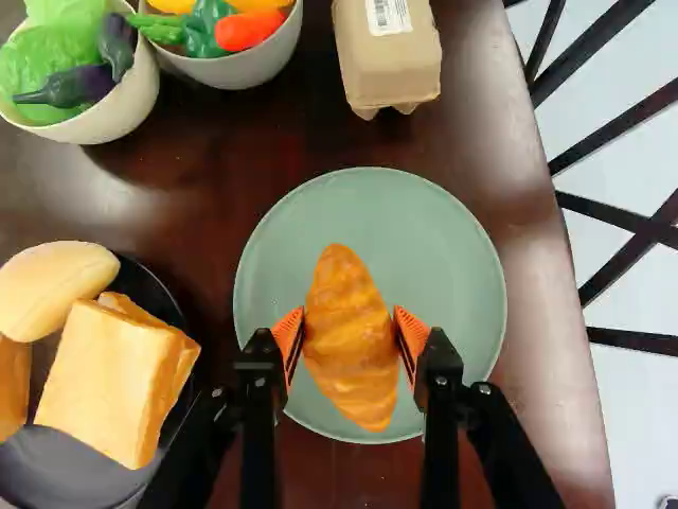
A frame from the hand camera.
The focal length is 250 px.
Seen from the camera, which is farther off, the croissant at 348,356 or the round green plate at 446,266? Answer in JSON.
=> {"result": "round green plate"}
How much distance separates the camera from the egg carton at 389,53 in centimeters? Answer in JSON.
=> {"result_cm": 22.1}
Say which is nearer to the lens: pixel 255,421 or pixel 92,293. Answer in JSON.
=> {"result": "pixel 255,421"}
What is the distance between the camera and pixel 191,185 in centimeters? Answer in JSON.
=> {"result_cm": 27.5}
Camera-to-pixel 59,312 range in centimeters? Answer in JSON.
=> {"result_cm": 21.1}
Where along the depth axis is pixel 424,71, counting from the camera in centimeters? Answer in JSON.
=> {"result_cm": 22.7}
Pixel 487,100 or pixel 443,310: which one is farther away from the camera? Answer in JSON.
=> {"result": "pixel 487,100"}
